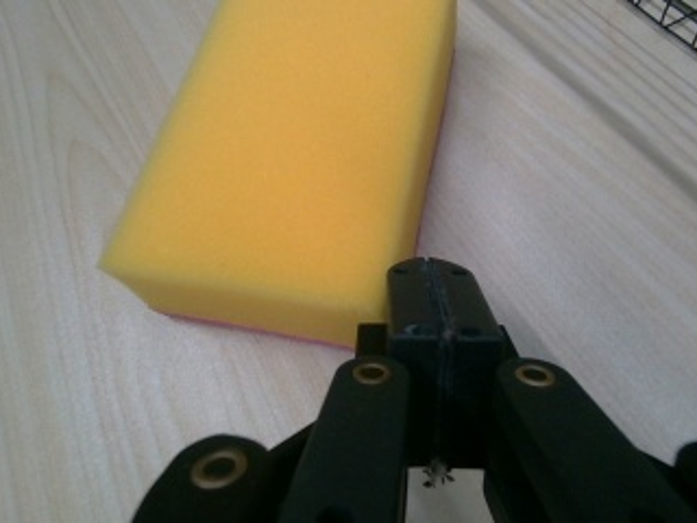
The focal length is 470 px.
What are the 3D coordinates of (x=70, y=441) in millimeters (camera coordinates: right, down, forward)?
(-75, 48, 131)

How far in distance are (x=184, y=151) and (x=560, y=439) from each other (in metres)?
0.11

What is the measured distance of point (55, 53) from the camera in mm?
203

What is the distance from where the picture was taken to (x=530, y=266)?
0.12 m

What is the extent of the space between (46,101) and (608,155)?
0.672 ft

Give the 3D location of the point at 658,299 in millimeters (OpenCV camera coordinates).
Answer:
(78, 10, 114)

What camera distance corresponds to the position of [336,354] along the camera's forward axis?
0.412ft

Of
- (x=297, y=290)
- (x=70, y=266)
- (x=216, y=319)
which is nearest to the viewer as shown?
(x=297, y=290)

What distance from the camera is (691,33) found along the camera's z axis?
0.14 m

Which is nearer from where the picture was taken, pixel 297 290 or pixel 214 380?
pixel 297 290

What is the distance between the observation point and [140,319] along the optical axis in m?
0.14

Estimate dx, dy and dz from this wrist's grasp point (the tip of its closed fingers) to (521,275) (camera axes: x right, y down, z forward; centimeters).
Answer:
(3.0, -0.5, 1.2)

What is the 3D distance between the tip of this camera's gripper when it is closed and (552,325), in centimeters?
3.7

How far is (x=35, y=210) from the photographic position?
0.17 metres

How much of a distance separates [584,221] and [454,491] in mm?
80

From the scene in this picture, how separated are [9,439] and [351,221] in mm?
114

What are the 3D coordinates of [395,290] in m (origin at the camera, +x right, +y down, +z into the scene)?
(0.009, 0.006, 0.089)

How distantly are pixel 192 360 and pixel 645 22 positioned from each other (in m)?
0.18

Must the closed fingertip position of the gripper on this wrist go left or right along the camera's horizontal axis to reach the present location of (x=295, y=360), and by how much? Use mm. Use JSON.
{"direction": "left", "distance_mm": 30}

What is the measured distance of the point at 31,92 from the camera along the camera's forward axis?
0.20 meters

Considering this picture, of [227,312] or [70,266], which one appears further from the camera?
[70,266]

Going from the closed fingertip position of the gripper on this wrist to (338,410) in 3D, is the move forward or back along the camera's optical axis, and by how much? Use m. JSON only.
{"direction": "back", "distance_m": 0.050}

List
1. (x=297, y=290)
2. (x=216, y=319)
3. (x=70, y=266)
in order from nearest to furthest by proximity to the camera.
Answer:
(x=297, y=290), (x=216, y=319), (x=70, y=266)

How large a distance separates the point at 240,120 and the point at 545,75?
98 mm

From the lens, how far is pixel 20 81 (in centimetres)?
19.9

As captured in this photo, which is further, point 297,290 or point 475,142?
point 475,142

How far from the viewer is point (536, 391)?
64mm
